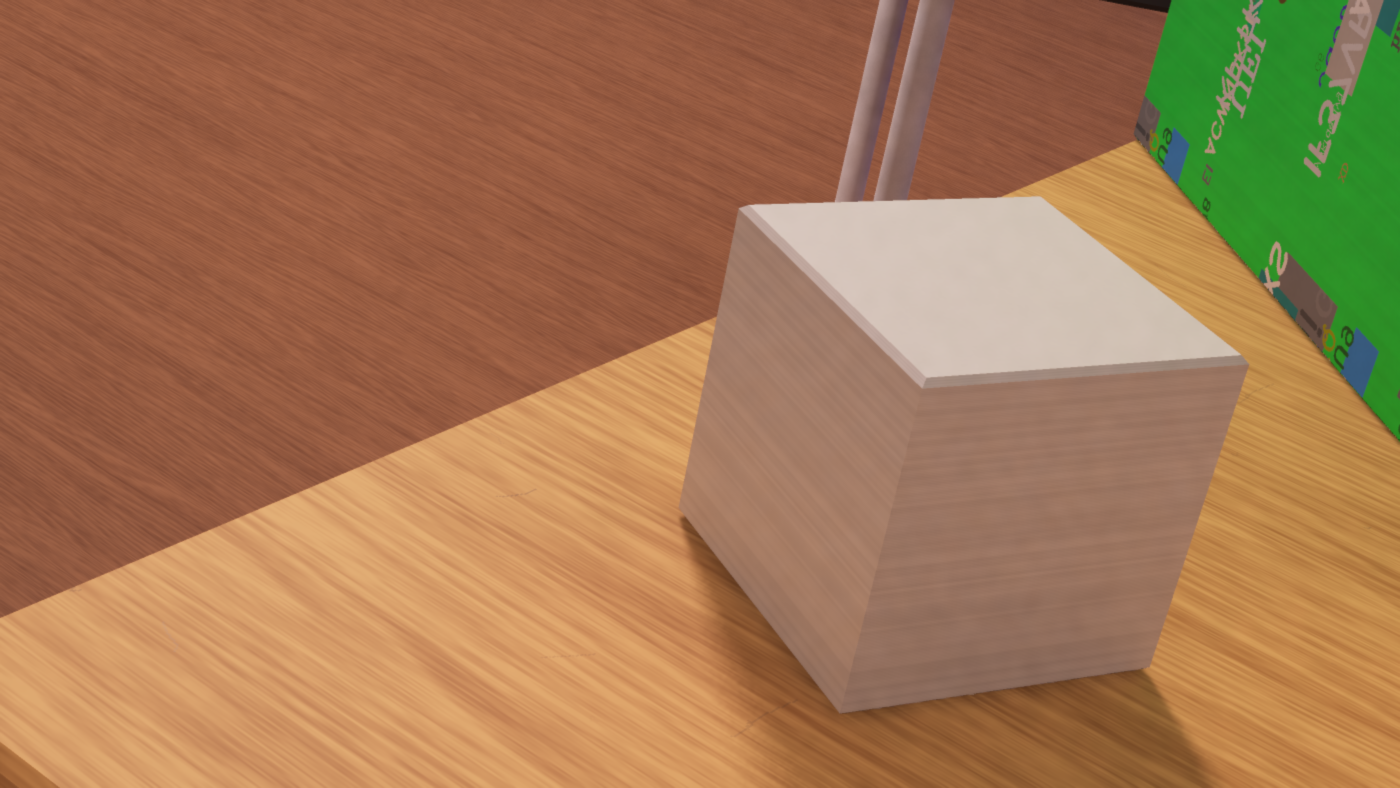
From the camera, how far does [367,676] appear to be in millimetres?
289

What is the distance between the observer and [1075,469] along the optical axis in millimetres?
294

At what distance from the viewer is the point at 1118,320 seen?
301mm

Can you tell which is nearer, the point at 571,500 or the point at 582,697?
the point at 582,697

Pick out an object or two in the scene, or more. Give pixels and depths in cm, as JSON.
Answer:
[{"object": "cube", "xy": [952, 444], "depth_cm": 28.2}]

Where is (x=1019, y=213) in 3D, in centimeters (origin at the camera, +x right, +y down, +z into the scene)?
(4.7, -2.6, 32.9)

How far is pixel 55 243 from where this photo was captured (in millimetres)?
2066

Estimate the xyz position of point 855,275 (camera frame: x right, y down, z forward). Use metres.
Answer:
(0.021, -0.016, 0.299)

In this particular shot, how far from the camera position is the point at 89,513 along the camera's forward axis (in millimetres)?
1688

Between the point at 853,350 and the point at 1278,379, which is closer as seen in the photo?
the point at 853,350

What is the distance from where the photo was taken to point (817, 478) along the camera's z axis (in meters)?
0.300

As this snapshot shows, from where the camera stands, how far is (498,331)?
2.068m

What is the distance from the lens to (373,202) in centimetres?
226.8

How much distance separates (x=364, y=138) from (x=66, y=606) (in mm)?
2156

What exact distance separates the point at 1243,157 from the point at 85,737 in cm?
28.9

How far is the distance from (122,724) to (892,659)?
99 mm

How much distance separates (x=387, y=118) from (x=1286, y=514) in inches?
85.26

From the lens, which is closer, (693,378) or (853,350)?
(853,350)
